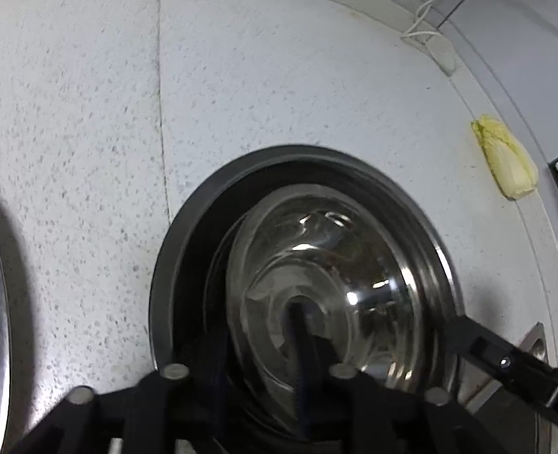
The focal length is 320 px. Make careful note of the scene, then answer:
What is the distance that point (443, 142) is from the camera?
1.233 ft

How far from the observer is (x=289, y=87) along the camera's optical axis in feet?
0.900

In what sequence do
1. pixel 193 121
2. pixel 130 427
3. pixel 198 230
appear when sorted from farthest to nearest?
pixel 193 121 > pixel 198 230 > pixel 130 427

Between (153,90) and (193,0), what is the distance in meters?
0.162

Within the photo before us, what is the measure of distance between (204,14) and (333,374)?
13.45 inches

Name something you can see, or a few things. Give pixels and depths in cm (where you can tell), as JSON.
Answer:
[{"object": "small steel bowl", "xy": [315, 284]}, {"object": "larger steel bowl", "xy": [182, 253], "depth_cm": 12.9}]

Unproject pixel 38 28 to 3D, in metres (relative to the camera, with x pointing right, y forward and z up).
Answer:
(-0.218, 0.184, 0.186)

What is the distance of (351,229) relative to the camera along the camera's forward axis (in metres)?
0.175

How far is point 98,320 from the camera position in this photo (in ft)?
0.483

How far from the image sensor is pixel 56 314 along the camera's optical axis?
13.7cm

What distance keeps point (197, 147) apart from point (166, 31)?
0.141 m

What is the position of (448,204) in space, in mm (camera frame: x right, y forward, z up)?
(189, 318, 25)

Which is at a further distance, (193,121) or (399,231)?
(193,121)

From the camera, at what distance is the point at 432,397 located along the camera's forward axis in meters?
0.069

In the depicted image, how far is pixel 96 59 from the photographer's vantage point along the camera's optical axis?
0.200m

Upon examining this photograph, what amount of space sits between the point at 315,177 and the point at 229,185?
53 millimetres

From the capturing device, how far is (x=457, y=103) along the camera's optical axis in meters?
0.484

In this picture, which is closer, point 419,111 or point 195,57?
point 195,57
